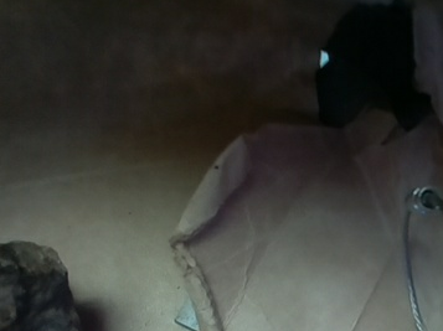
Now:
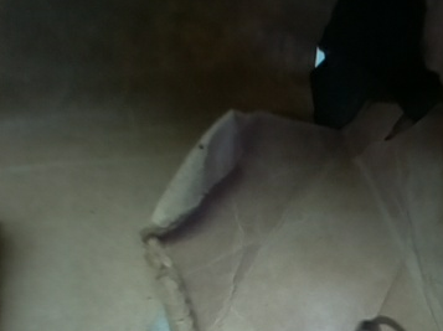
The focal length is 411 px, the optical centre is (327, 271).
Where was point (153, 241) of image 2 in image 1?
[179, 245]
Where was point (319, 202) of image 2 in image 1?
[321, 200]
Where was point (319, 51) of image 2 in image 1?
[323, 53]
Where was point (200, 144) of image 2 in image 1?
[215, 165]
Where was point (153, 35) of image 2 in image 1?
[171, 46]
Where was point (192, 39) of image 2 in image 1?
[207, 47]
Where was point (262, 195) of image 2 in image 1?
[270, 196]
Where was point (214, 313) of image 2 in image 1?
[230, 301]
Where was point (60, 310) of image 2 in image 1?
[108, 299]
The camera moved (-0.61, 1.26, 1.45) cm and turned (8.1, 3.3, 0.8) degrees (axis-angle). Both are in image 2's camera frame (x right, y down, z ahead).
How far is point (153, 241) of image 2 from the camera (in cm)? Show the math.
Same point in image 1: (179, 245)
Lens distortion: small
Corrected for the turn = (179, 245) rotated by (-8.1, -3.3, -0.8) degrees = (151, 306)
Disparity in y = 306 - 241 = 65 px
Pixels from centre = 306 - 271 = 35 px
Depth = (focal length * move down - pixels from centre * move ahead) / disparity = (411 * 1.26 - 35 * 1.45) / 65 = (517.86 - 50.75) / 65 = 467.11 / 65 = 7.2 cm
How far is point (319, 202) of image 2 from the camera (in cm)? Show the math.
Same point in image 1: (321, 200)
Lens distortion: small
Corrected for the turn = (321, 200) rotated by (-8.1, -3.3, -0.8) degrees = (297, 259)
Disparity in y = 259 - 202 = 57 px
Pixels from centre = 259 - 271 = -12 px
Depth = (focal length * move down - pixels from centre * move ahead) / disparity = (411 * 1.26 - (-12) * 1.45) / 57 = (517.86 - (-17.4)) / 57 = 535.26 / 57 = 9.4 cm
